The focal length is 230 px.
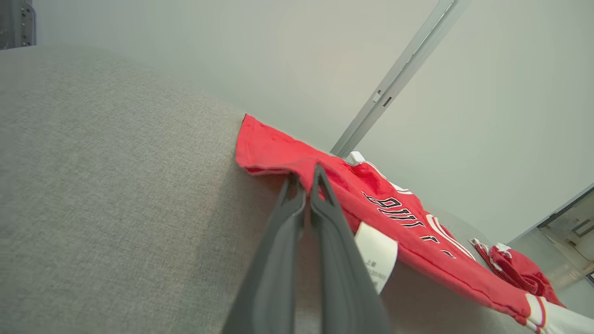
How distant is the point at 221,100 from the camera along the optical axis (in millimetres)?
426

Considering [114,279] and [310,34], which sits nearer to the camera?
[114,279]

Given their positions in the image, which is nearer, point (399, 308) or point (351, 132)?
point (399, 308)

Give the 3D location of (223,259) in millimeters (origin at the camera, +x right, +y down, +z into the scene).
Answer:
(-60, 83, 186)

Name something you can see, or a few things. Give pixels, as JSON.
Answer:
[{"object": "red hem", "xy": [279, 148]}]

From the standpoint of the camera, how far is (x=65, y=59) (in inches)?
11.31

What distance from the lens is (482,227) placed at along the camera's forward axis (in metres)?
1.03

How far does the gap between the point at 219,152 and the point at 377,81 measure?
0.58 meters

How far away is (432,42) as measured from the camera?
24.91 inches

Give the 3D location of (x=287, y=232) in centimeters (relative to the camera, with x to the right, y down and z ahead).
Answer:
(-0.3, 2.3, 7.0)

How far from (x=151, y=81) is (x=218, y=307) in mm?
334

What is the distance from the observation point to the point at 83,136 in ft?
0.68

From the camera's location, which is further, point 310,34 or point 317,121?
point 317,121

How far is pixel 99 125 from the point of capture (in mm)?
224

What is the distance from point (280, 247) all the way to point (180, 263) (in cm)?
14.3

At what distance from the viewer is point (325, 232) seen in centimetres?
7.1

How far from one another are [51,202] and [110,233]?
0.05 metres

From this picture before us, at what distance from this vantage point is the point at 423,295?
27.0cm
